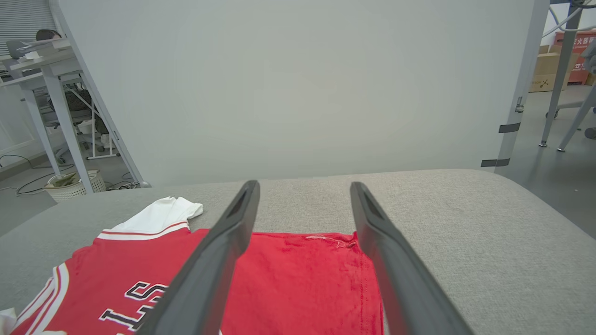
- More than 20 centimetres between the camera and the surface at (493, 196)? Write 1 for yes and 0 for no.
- 1
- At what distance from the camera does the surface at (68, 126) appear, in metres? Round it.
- Roughly 1.04 metres.
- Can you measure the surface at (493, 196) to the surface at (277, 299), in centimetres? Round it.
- approx 37 centimetres
